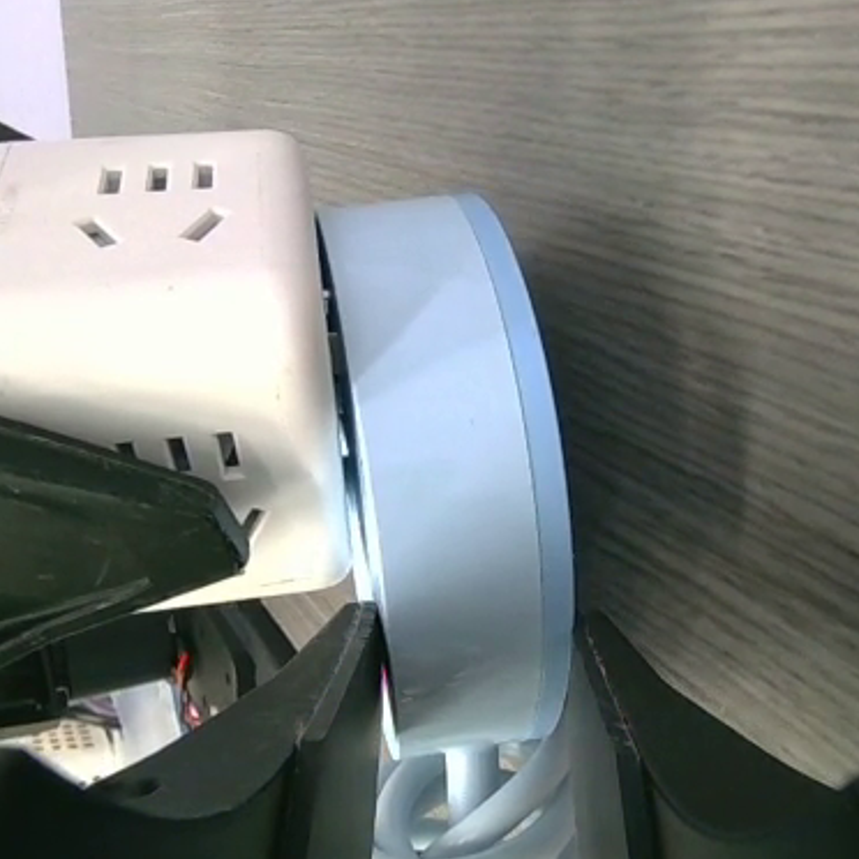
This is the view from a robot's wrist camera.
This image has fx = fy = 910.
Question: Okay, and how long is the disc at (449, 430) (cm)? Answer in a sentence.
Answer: From one end to the other, the disc at (449, 430) is roughly 8.9 centimeters.

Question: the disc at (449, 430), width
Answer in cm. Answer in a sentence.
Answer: Edge to edge, the disc at (449, 430) spans 2.9 centimeters.

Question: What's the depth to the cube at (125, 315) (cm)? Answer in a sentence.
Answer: The z-distance from the camera to the cube at (125, 315) is 10.7 centimeters.

